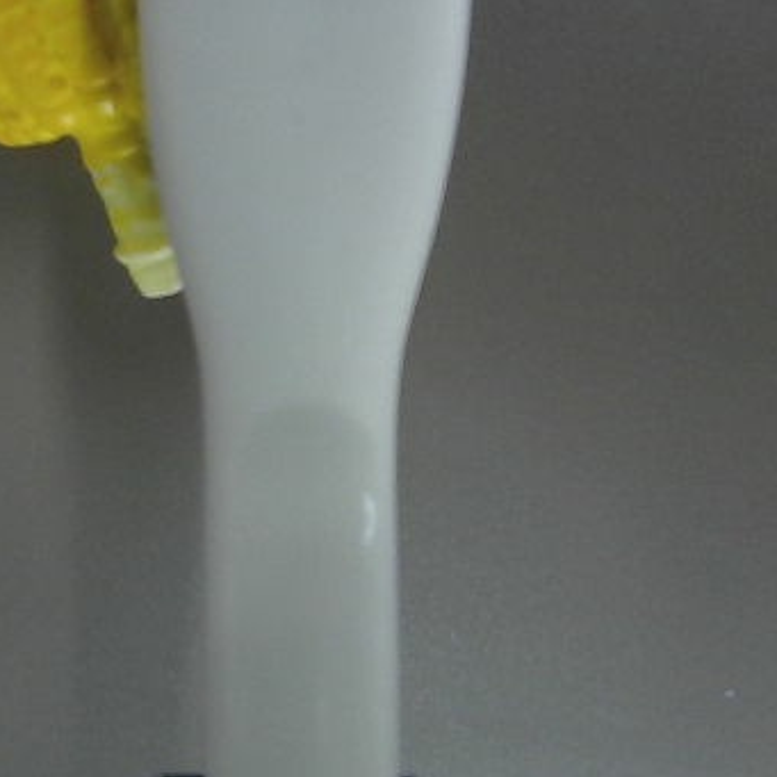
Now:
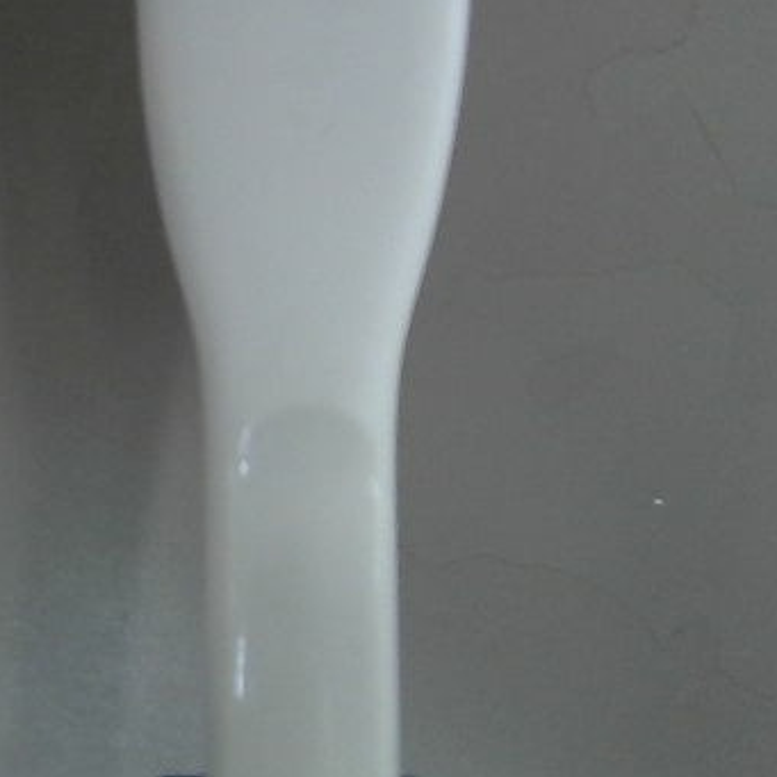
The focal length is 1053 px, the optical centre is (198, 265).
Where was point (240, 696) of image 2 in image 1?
moved
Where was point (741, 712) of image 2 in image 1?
out of view
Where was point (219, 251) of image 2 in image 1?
moved
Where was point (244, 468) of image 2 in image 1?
moved
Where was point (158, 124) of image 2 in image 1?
moved
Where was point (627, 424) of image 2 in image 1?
out of view
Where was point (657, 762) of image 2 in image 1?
out of view
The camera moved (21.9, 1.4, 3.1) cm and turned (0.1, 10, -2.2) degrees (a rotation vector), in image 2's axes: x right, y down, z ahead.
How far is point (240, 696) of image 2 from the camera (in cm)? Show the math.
Same point in image 1: it moved, so can't triangulate
Depth ≈ 14.7 cm
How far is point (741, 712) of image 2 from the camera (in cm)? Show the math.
Same point in image 1: out of view, so can't triangulate
Depth ≈ 26.9 cm
